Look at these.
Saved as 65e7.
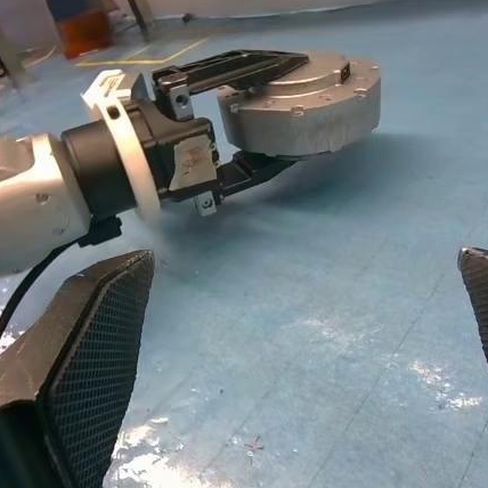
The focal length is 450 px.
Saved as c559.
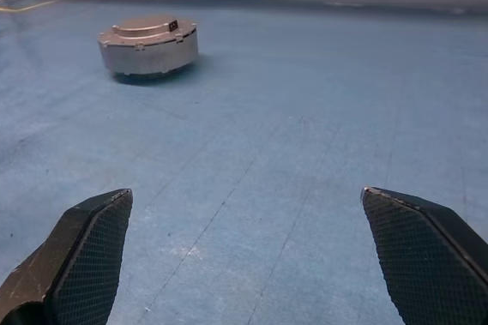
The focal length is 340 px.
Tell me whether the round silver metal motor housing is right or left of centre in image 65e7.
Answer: Right.
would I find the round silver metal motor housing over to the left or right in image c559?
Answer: Left.
